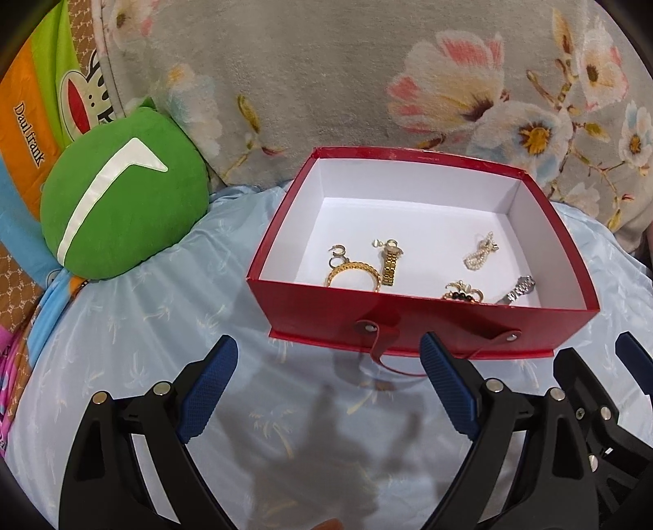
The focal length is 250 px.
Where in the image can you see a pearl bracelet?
(482, 251)

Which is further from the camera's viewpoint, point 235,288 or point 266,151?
point 266,151

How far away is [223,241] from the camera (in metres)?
0.342

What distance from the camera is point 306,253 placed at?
31.9cm

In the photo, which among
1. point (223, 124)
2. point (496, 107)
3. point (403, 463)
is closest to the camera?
point (403, 463)

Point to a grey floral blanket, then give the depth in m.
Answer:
(347,82), 0.288 m

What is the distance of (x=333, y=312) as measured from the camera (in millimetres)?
187

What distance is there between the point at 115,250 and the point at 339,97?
1.391 ft

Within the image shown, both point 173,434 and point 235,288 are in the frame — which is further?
point 235,288

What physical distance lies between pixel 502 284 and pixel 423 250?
0.375 ft

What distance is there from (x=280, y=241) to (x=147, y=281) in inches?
9.45

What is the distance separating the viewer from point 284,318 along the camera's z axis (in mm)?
215

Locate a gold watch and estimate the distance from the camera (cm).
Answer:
[390,261], 28.8 cm

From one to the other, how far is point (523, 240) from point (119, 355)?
0.567m

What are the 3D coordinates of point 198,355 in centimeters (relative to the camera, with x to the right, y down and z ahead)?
(-13.2, 9.5, 22.5)

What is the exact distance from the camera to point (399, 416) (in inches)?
6.92

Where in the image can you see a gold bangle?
[354,274]

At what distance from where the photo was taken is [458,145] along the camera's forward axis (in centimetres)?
33.4

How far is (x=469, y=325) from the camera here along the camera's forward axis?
0.167 metres

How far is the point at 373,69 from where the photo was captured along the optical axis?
265mm

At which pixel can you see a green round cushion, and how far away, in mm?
(122, 203), 295 mm

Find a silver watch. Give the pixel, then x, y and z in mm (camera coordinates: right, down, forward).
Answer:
(519, 287), at (239, 28, 243)

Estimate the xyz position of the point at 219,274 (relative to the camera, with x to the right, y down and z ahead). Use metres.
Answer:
(-0.139, 0.012, 0.307)
